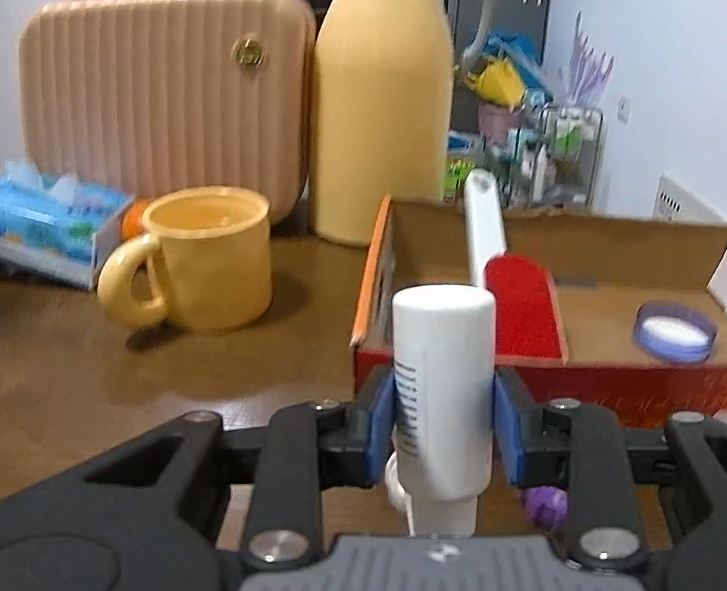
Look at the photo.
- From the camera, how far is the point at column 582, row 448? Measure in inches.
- Roughly 3.4 inches
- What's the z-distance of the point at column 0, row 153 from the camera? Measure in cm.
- Roughly 269.2 centimetres
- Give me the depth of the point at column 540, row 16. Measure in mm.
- Roughly 2705 millimetres
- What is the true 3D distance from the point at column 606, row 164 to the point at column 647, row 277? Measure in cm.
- Roughly 165.8 centimetres
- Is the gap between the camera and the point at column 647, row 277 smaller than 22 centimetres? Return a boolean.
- False
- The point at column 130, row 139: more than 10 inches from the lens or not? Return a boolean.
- True
